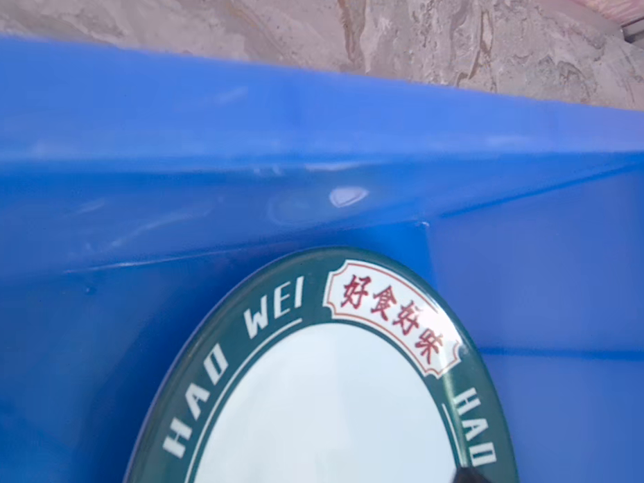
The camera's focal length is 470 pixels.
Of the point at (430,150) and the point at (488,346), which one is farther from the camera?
point at (488,346)

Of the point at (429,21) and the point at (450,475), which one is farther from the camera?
point at (429,21)

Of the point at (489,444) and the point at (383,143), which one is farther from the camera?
point at (489,444)

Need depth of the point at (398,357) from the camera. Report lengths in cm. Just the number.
19.5

